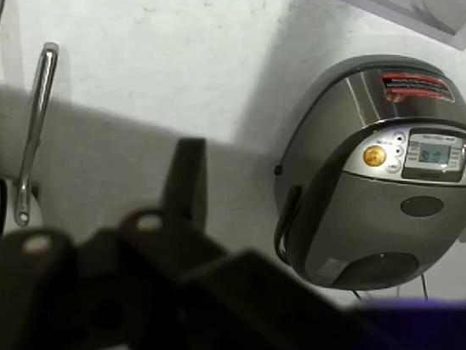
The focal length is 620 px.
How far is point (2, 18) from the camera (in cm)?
71.8
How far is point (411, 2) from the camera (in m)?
0.973
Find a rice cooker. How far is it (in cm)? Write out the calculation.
Pixel: (361, 220)
Edges: (330, 288), (431, 65)
Size in the image = √((431 − 330)² + (288 − 65)²) = 245 px
Physical size ≈ 33.4 cm
Distance = focal length × physical size / size in the image = 620 × 33.4 / 245 = 84.5 cm
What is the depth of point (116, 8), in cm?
73.4
